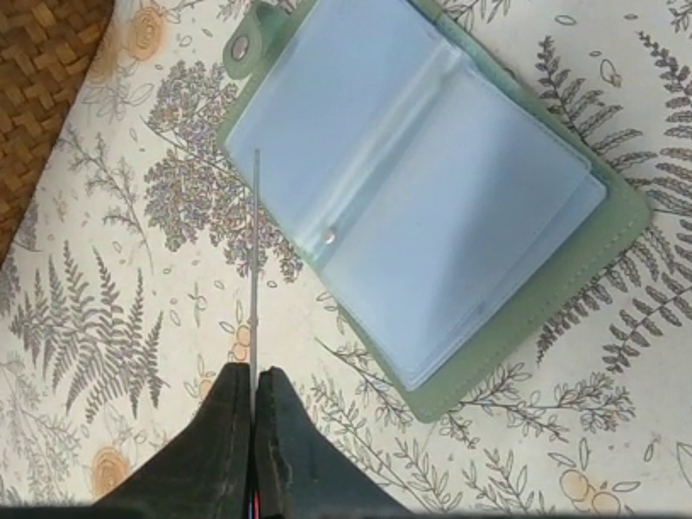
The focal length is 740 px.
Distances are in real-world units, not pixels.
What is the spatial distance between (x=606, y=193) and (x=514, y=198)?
2.7cm

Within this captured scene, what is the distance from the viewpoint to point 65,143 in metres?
0.411

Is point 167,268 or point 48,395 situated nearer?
point 167,268

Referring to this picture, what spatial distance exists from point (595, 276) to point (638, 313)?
0.054 feet

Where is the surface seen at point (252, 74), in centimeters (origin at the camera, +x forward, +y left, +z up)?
(31.0, 4.0, 7.8)

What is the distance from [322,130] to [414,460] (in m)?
0.127

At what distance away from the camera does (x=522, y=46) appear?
24.8 centimetres

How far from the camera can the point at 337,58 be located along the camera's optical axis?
0.278 meters

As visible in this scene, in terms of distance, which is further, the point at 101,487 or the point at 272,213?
the point at 101,487

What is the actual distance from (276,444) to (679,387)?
0.160 metres

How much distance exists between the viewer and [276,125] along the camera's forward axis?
11.64 inches

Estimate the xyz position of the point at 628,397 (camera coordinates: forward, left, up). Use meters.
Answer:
(0.227, -0.083, -0.041)

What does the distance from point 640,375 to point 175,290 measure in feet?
0.696

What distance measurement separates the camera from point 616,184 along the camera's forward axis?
225mm

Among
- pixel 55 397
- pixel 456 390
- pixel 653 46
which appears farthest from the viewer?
pixel 55 397

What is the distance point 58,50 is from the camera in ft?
1.226

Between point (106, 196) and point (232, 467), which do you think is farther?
point (106, 196)

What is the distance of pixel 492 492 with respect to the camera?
252mm

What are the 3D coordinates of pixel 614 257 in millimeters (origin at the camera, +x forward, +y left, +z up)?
(230, -79, 0)

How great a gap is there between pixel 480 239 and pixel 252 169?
0.344 feet

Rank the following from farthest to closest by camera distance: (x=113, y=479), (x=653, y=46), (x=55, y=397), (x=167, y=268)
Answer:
(x=55, y=397) > (x=113, y=479) > (x=167, y=268) > (x=653, y=46)

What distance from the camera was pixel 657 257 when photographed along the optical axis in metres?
0.223

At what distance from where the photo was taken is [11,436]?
453 millimetres
